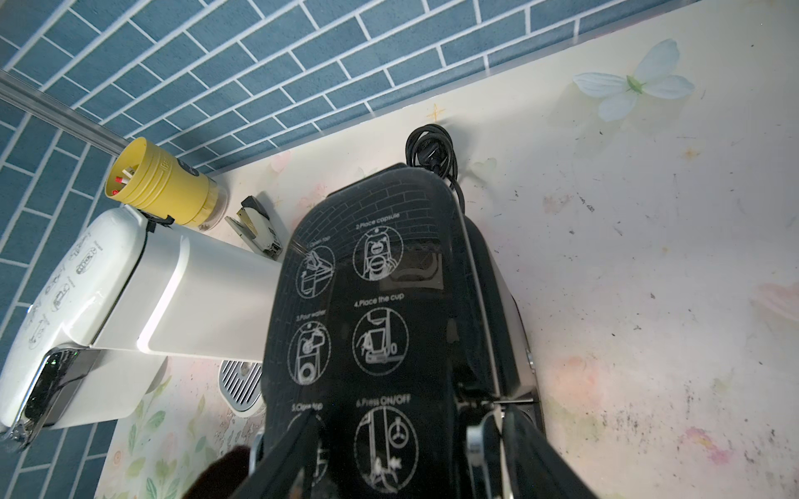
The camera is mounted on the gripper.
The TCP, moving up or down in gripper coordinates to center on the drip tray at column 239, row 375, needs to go 235 millimetres down.
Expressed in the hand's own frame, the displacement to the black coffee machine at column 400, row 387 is 1 millimetre to the left, 16 millimetres up and 1 millimetre back.
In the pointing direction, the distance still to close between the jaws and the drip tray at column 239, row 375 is 231 millimetres.
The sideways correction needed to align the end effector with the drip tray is 240 millimetres to the left.
